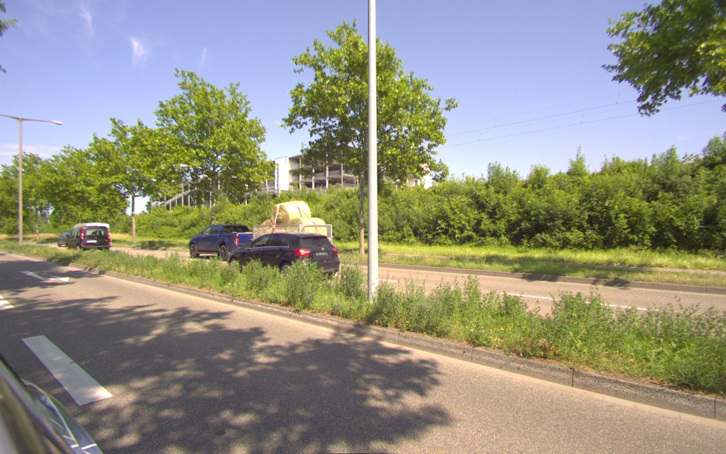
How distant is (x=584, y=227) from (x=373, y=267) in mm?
20936

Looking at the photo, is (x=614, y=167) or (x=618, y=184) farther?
(x=614, y=167)

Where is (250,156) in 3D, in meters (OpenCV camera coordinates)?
(-7.41, -4.66, 26.09)

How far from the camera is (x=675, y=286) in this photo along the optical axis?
9142 millimetres

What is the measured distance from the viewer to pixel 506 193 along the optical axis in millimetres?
29022

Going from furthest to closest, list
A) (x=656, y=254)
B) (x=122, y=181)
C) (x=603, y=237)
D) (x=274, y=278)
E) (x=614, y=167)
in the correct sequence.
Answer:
(x=122, y=181), (x=614, y=167), (x=603, y=237), (x=656, y=254), (x=274, y=278)

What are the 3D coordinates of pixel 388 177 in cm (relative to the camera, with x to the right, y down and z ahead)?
(168, -254, 2056)

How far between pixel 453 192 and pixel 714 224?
53.6ft

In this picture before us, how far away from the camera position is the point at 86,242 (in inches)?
931

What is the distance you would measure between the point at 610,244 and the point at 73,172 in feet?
178

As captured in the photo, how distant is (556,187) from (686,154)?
7.01 metres

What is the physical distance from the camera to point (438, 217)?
28443mm

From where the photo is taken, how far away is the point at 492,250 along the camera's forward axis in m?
23.5

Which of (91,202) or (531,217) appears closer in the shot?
(531,217)

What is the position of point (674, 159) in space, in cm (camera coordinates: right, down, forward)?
(1821, -367, 2167)

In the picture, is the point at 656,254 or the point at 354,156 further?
the point at 354,156

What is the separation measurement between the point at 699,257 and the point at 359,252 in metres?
16.6

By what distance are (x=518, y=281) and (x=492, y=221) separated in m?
16.0

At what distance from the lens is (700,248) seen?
18.0 m

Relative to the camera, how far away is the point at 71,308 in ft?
23.5

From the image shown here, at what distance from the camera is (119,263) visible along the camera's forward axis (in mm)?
13712

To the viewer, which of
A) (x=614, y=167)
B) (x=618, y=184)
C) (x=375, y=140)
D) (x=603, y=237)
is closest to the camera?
(x=375, y=140)

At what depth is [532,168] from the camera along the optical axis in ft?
101
